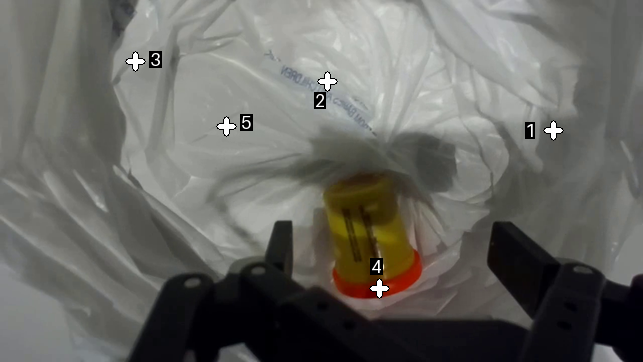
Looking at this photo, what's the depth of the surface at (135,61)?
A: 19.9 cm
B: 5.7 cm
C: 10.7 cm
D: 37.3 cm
A

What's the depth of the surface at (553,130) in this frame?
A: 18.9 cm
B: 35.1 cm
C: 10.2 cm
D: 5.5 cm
A

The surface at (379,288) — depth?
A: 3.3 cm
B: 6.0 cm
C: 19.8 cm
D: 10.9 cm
C

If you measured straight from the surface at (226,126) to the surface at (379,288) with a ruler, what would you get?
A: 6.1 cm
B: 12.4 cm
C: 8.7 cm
B

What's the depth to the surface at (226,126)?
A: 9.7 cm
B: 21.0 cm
B

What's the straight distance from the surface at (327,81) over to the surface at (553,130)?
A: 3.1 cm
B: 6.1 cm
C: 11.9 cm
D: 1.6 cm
C

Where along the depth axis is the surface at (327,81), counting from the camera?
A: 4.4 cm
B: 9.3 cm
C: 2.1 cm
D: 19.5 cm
D

